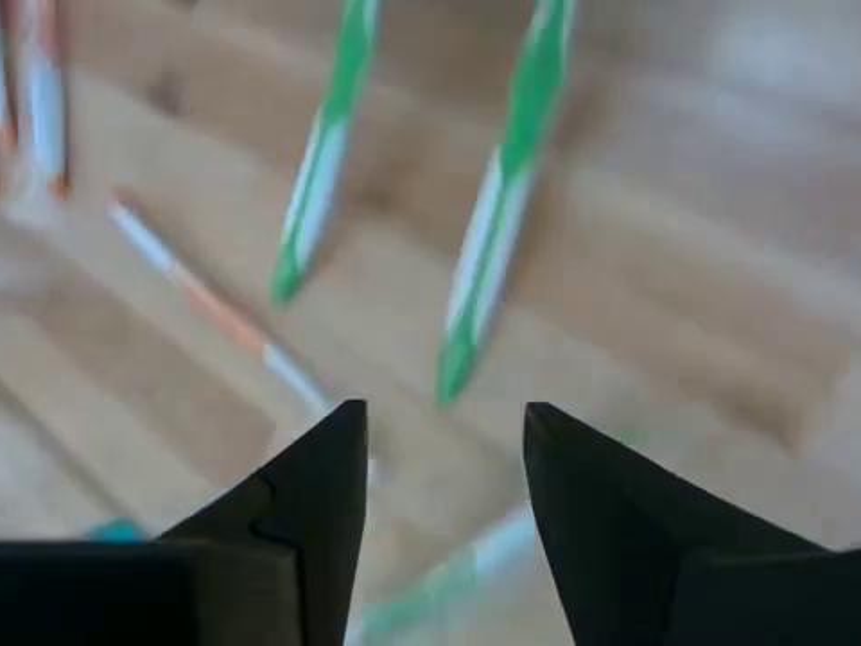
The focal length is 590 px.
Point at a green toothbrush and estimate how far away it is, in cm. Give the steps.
Pixel: (540, 72)
Endpoints: (479, 193), (524, 206)
Size in the image = √((524 − 479)² + (206 − 193)²) = 47 px
Actual size ≈ 1.4 cm
Depth = focal length × actual size ÷ size in the image = 590 × 1.4 ÷ 47 = 17.6 cm
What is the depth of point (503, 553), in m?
0.19
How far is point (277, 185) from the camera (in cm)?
22.7
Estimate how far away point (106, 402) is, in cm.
28.5
